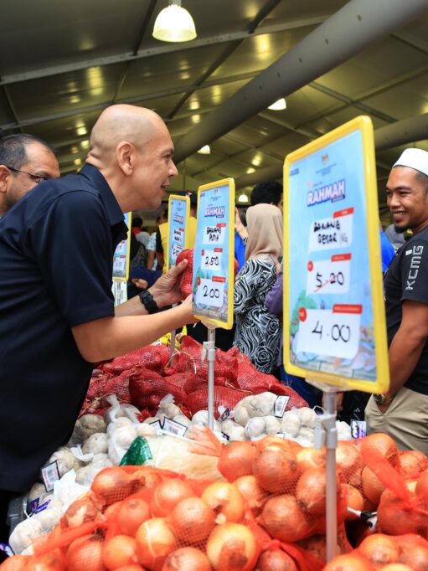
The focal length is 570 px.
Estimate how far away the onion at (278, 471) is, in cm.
95.2
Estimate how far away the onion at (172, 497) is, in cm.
94.9
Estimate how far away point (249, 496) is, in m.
0.981
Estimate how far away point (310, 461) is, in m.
1.007
